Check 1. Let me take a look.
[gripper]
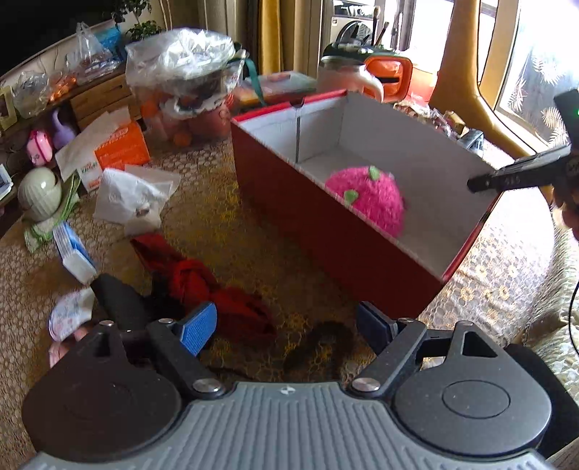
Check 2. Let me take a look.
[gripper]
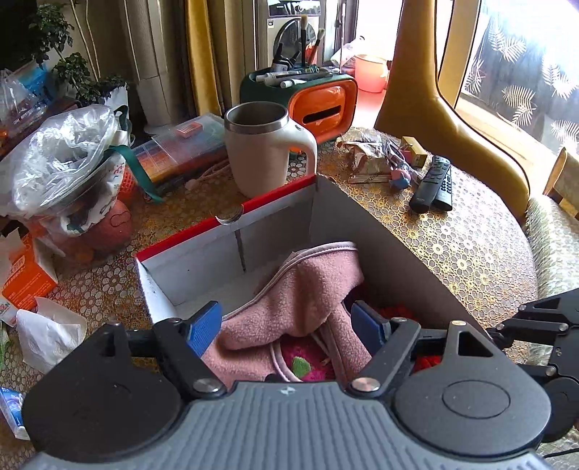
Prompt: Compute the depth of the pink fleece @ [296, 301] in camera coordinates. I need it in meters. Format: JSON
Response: {"estimate_m": 0.211}

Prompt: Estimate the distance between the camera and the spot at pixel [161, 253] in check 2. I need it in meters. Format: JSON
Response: {"estimate_m": 0.230}

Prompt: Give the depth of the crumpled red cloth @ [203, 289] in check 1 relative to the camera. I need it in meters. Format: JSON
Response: {"estimate_m": 0.226}

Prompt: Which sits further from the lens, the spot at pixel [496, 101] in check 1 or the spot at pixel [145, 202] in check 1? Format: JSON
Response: {"estimate": "spot at pixel [496, 101] in check 1"}

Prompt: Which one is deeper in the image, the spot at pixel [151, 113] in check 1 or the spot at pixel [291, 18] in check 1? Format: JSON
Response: {"estimate": "spot at pixel [291, 18] in check 1"}

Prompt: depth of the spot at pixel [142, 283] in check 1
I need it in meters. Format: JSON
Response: {"estimate_m": 0.274}

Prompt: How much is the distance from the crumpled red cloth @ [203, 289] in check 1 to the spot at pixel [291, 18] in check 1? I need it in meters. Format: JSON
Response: {"estimate_m": 1.720}

